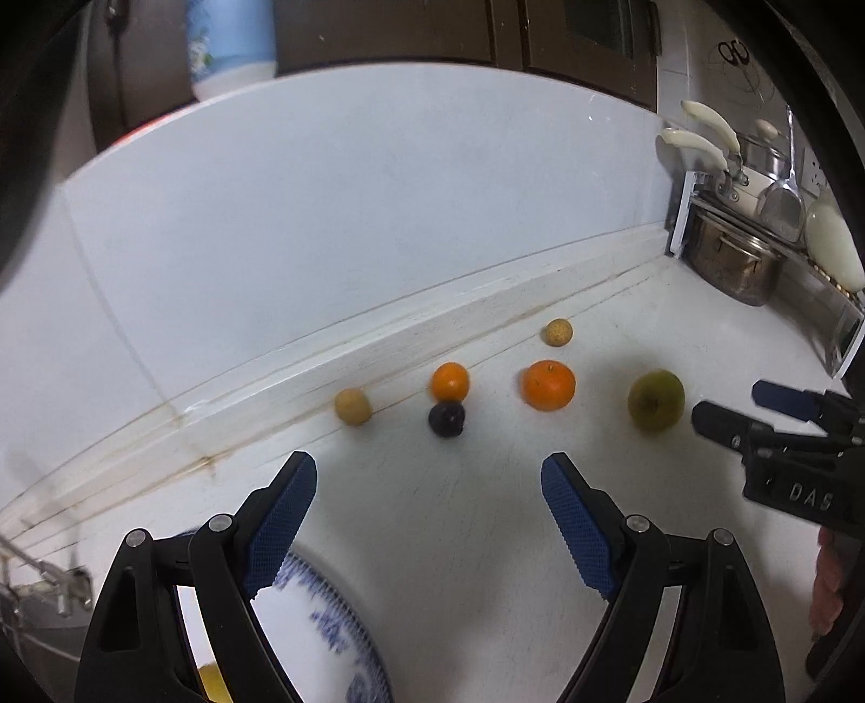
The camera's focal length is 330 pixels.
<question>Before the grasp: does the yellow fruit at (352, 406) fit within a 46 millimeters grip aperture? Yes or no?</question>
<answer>Yes.</answer>
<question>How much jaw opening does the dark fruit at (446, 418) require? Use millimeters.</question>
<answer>Best guess: 26 millimeters.</answer>
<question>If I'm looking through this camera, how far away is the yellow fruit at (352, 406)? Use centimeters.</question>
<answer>Maybe 24.0 centimeters.</answer>
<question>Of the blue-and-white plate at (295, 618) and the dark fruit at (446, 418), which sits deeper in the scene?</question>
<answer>The dark fruit is deeper.</answer>
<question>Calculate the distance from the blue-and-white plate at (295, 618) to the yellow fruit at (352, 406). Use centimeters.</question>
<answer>I get 15.5 centimeters.</answer>
